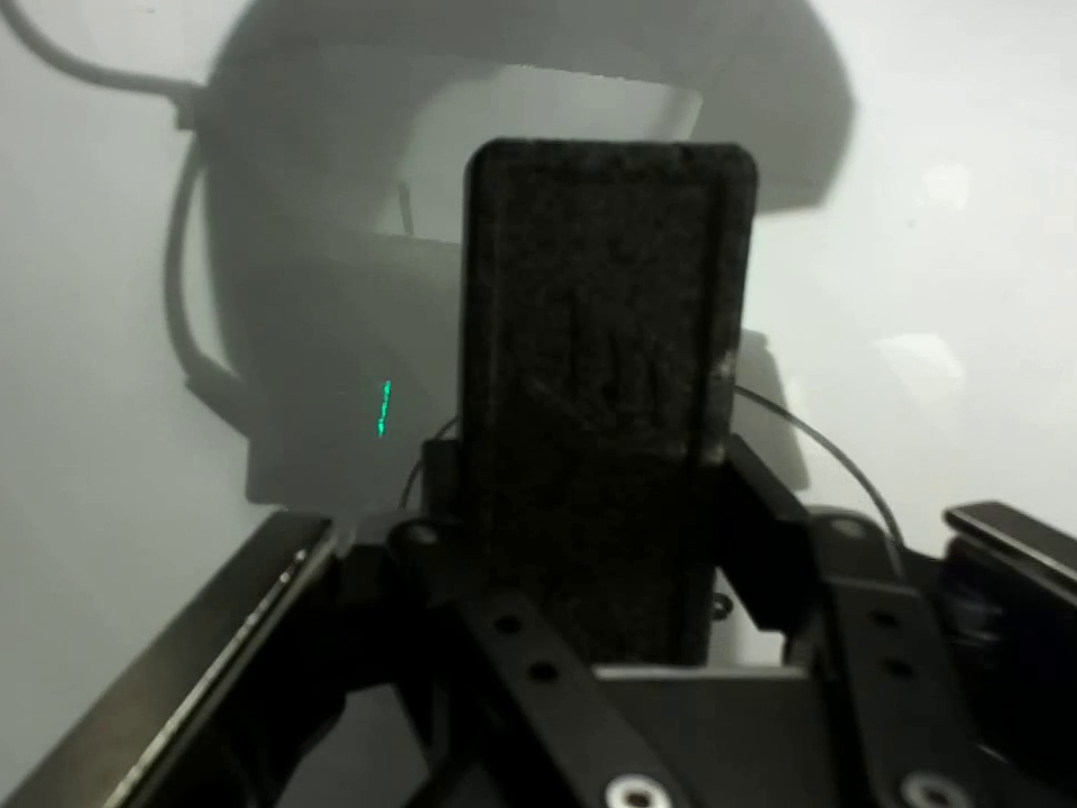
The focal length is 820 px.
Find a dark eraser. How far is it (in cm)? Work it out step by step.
Pixel: (608, 303)
Endpoints: (459, 397), (732, 405)
Span in the image = √((732 - 459)² + (405 - 397)²) = 273 px
True span ≈ 5.2 cm
Depth = focal length · true span / span in the image = 820 · 5.2 / 273 = 15.6 cm
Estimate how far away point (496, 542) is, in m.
0.160
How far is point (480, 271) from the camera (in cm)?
15.7
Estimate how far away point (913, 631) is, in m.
0.094
